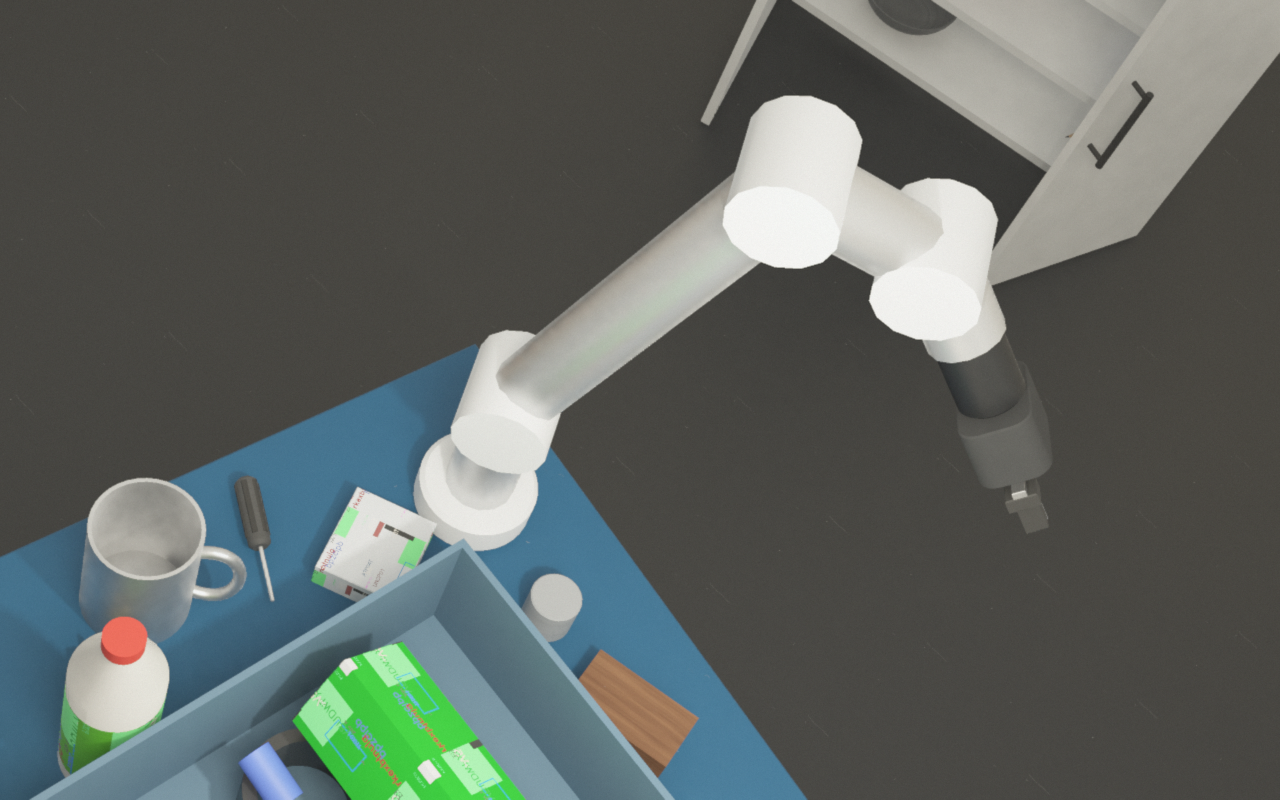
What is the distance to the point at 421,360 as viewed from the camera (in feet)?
9.09

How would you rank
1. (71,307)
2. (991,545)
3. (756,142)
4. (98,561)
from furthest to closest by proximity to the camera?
1. (991,545)
2. (71,307)
3. (98,561)
4. (756,142)

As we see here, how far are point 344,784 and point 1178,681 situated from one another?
1.62m

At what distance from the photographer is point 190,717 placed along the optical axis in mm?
1489

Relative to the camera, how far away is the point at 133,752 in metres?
1.46

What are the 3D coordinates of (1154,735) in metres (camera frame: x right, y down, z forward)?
(0.683, 0.445, 2.772)

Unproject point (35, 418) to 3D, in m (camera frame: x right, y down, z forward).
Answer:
(-0.744, 0.023, 2.570)

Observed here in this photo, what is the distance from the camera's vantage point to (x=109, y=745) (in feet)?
4.84

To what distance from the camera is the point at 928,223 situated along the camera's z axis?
141.9 centimetres

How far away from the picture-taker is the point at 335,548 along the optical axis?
1685 mm

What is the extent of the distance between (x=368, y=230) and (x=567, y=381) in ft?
4.46

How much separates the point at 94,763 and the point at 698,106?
1907 mm

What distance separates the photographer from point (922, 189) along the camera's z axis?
1.46m

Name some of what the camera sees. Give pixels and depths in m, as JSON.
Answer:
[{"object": "mug", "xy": [148, 546], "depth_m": 1.657}, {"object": "screwdriver", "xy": [254, 520], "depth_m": 1.687}]

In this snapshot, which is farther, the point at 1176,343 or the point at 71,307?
the point at 1176,343

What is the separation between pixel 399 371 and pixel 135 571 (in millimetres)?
1117

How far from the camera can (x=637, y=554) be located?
2703mm

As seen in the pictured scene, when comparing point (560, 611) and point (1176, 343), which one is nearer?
point (560, 611)
